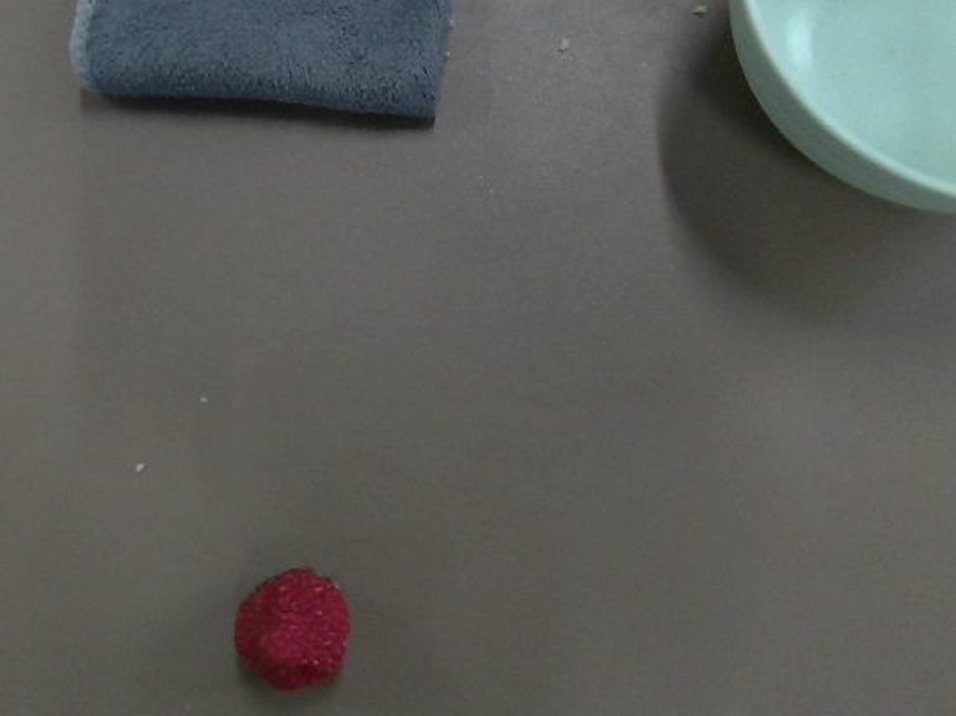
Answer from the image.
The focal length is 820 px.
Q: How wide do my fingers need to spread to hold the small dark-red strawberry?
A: 1.2 inches
